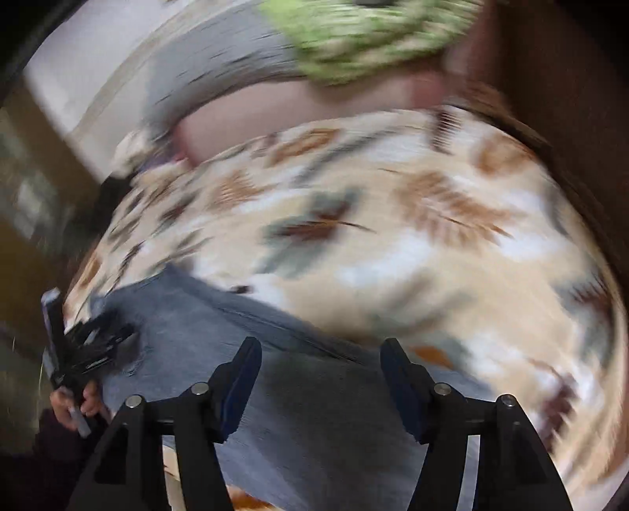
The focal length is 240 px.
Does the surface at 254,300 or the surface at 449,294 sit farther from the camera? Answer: The surface at 254,300.
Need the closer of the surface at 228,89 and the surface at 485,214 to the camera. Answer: The surface at 485,214.
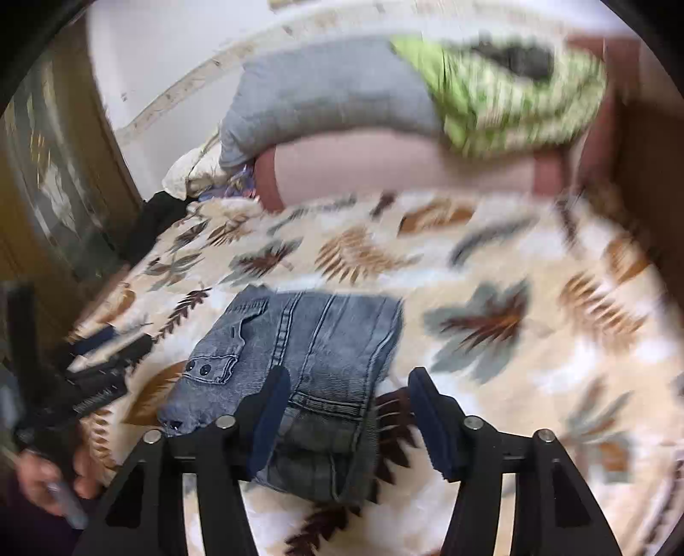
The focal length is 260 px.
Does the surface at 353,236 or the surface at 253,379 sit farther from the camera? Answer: The surface at 353,236.
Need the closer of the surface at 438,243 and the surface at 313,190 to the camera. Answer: The surface at 438,243.
